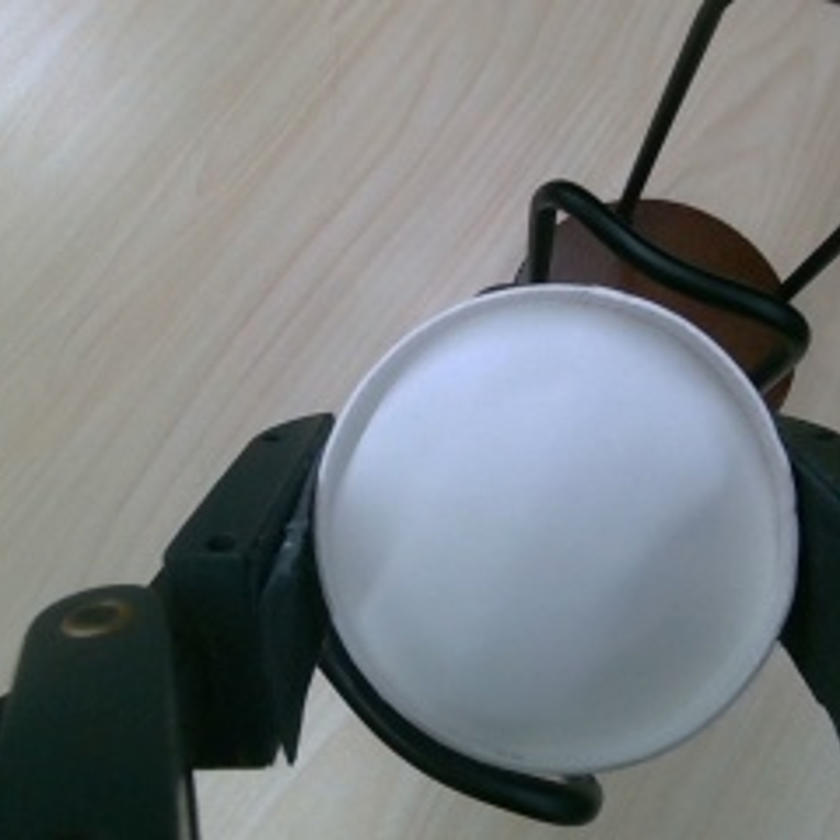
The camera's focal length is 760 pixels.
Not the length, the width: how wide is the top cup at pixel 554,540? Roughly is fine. 0.05m wide.
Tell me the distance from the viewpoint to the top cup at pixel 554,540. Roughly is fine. About 0.08m from the camera.
